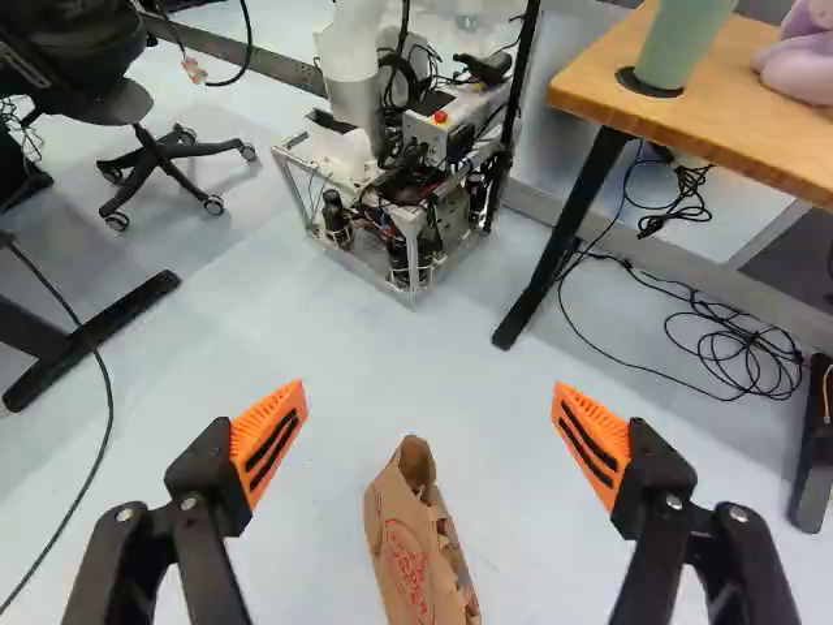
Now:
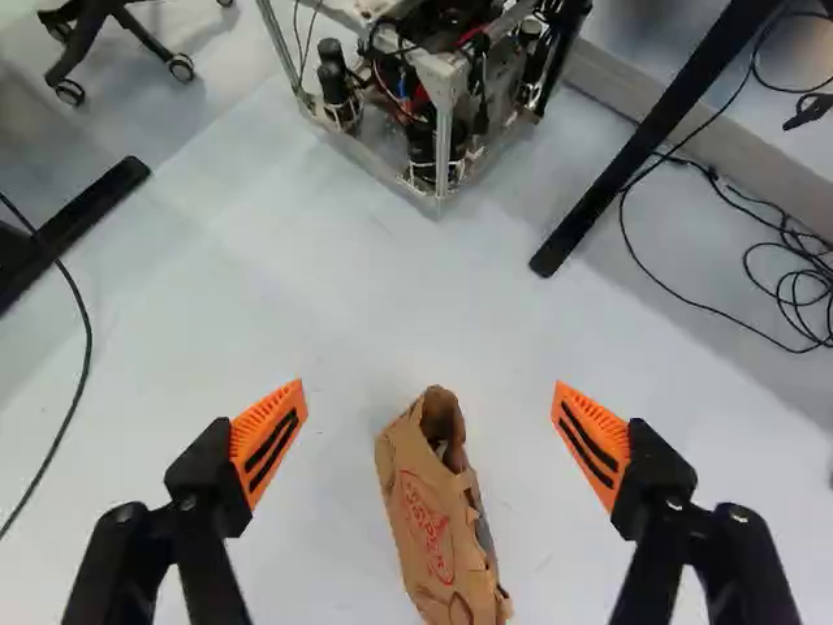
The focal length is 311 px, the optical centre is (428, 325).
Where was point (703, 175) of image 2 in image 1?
[620, 264]
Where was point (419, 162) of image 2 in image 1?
[398, 268]
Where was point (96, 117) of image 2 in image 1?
[135, 240]
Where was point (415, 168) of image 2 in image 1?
[395, 272]
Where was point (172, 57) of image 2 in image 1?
[207, 198]
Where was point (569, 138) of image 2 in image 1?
[513, 245]
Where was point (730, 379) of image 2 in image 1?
[673, 427]
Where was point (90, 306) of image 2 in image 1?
[116, 393]
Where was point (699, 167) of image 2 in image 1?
[615, 259]
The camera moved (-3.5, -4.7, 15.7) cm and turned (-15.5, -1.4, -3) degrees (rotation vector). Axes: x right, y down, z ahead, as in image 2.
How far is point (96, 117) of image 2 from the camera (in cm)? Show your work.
In image 1: (135, 240)
Lens distortion: too large to triangulate
Depth ≈ 97.8 cm
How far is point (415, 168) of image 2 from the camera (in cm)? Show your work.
In image 1: (395, 272)
Lens distortion: small
Corrected for the turn = (395, 272) rotated by (15.5, 1.4, 3) degrees = (406, 177)
Disparity in x = 406 - 415 = -9 px, too small to triangulate
Depth ≈ 74.2 cm
